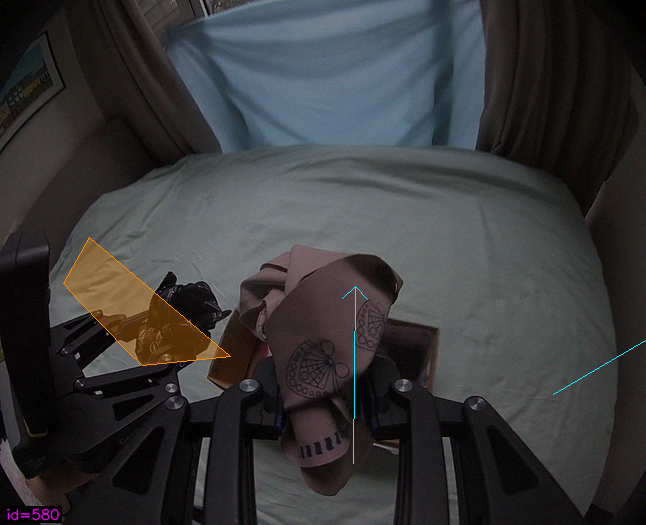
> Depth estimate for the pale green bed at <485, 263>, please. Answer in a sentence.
It's 44.0 centimetres away.
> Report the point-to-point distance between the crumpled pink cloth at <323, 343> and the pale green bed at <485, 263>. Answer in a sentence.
It comes to 48.9 centimetres.
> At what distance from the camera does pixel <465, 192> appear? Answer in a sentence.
Its depth is about 54.0 centimetres.
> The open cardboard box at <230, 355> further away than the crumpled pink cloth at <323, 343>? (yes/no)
Yes
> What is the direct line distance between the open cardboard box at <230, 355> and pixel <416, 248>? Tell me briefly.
41.5 centimetres or so.
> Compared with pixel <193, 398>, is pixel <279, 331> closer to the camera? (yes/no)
Yes
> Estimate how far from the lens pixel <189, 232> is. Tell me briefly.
67.7 centimetres or so.
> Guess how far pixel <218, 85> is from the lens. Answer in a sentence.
I'd estimate 79.9 centimetres.
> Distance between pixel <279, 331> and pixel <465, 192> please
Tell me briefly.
Roughly 63.1 centimetres.
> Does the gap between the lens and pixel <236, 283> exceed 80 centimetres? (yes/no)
No
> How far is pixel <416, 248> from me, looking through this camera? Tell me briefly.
Somewhere near 49.5 centimetres.
